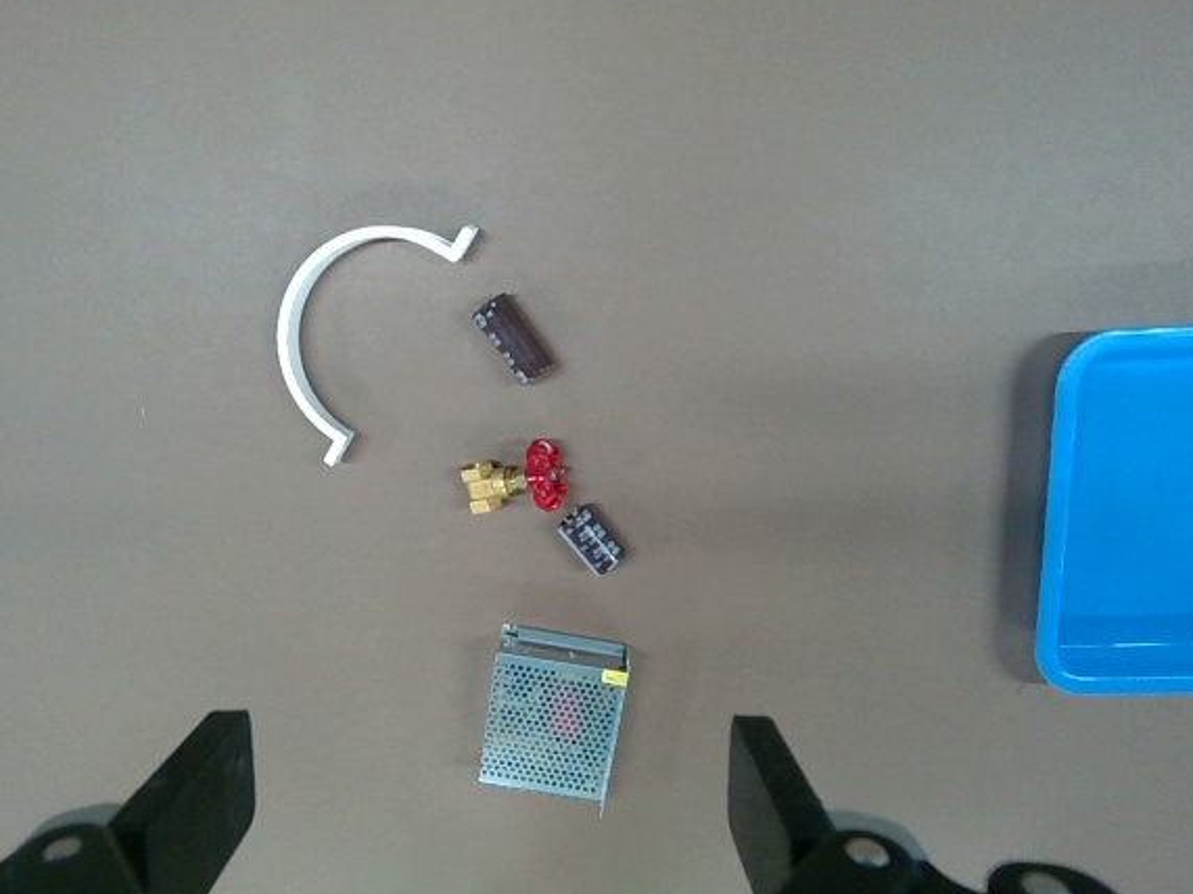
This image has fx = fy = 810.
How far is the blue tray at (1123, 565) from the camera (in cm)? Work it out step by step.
Real size ≈ 26.2 cm
Opposite edges: (1119, 331), (1119, 692)
Size in the image = 692 - 331 = 361 px
Depth = focal length * real size / size in the image = 810 * 26.2 / 361 = 58.8 cm
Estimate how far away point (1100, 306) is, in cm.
56.2
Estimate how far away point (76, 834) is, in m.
0.105
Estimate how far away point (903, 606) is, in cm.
61.3
